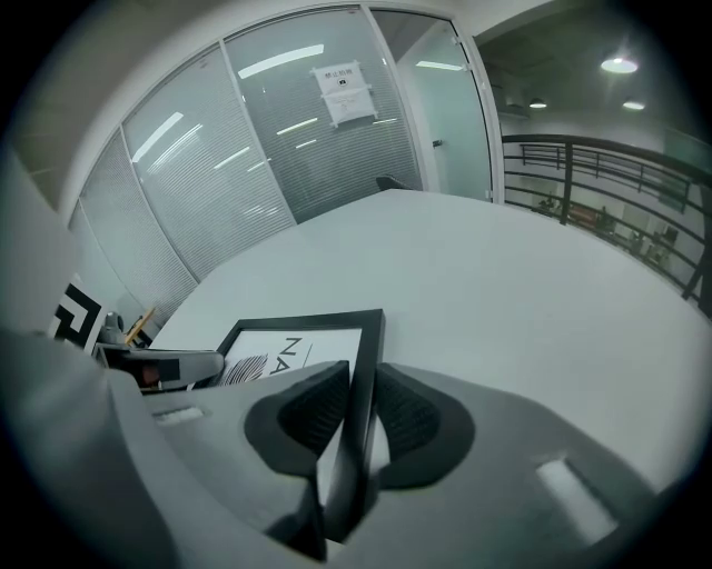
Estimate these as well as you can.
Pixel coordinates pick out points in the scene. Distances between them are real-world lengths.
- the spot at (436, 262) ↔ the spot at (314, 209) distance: 120.7 cm
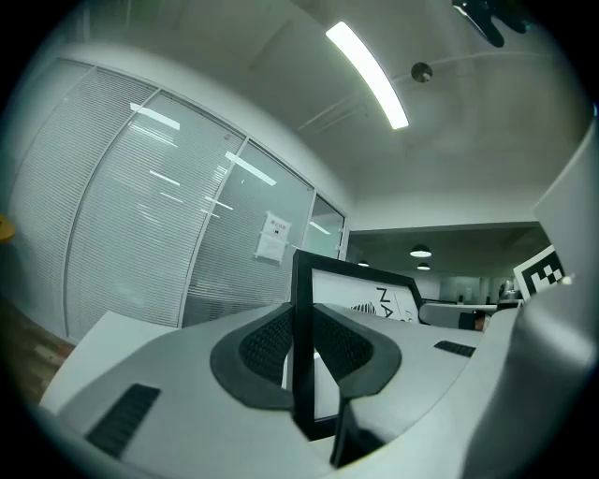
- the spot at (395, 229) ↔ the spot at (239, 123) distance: 261.6 cm
